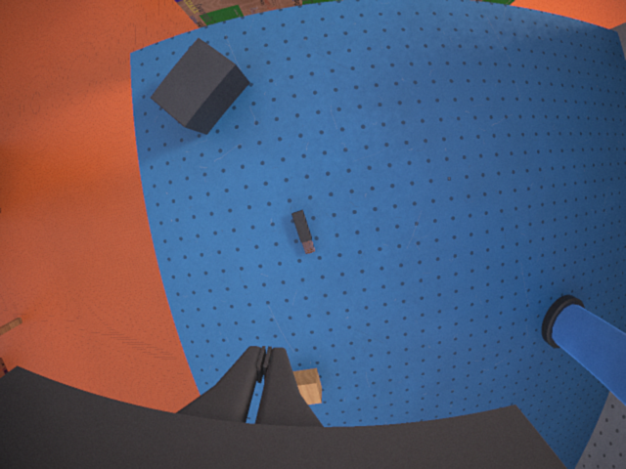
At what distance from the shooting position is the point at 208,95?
0.288m

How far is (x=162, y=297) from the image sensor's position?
3.711 feet

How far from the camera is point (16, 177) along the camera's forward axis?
106.0 centimetres

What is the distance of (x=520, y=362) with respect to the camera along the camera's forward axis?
16.17 inches

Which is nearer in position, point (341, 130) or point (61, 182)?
point (341, 130)

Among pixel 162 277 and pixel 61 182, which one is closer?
pixel 162 277

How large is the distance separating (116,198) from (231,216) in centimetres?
96.3

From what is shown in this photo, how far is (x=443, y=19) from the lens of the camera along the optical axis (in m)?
0.325

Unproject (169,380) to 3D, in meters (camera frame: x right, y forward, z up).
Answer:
(-0.642, 1.207, -0.655)

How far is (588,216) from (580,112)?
0.163 metres

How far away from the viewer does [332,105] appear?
1.159 ft

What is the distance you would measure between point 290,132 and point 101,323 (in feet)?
4.423

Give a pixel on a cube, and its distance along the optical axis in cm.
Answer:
(309, 385), 38.2 cm

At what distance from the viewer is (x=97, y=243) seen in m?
1.102

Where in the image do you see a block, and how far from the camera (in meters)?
(201, 87), 0.286 meters

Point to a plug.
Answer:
[303, 231]

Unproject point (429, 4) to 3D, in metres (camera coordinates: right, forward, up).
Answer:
(0.156, 0.321, 0.307)

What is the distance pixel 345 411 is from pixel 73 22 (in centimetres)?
177.7

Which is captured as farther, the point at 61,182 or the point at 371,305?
the point at 61,182

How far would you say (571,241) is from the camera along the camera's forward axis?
1.222 ft
